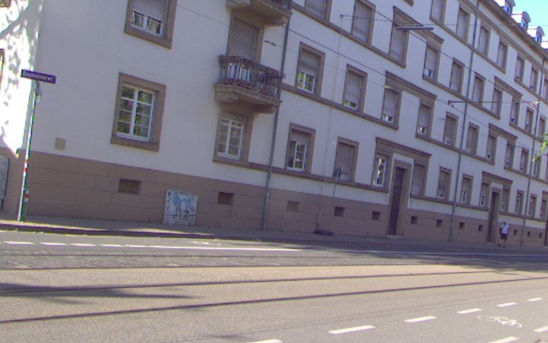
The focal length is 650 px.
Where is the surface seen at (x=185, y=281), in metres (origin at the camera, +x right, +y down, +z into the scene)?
(-1.38, 1.70, 10.56)

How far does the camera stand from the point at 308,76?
28.2 m

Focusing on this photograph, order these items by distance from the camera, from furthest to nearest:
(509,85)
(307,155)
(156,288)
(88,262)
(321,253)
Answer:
(509,85) > (307,155) > (321,253) > (88,262) > (156,288)

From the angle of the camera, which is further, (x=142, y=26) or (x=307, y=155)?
(x=307, y=155)

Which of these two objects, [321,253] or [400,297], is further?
[321,253]

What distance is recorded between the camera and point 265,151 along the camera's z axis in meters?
25.5

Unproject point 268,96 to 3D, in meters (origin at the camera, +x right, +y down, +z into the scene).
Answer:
(-0.14, -2.61, 24.18)

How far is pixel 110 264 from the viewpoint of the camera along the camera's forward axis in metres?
11.8

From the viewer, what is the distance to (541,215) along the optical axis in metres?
55.0

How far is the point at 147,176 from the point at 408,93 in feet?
56.9

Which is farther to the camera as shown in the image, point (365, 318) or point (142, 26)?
point (142, 26)

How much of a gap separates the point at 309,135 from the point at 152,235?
10.7m

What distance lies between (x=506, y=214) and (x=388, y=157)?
1835cm

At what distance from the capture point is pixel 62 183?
1908cm

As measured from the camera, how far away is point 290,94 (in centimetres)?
2642

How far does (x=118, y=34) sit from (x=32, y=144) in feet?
13.6

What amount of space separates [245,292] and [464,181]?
33274 mm

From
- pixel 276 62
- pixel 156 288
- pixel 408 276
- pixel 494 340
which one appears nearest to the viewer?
pixel 494 340

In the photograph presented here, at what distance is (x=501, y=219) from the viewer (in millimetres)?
46337

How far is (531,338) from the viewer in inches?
373

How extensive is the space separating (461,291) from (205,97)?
12.1 meters

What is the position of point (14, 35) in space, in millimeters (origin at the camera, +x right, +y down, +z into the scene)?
(-6979, -3536, 19081)

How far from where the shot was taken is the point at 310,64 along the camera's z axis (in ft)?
90.5
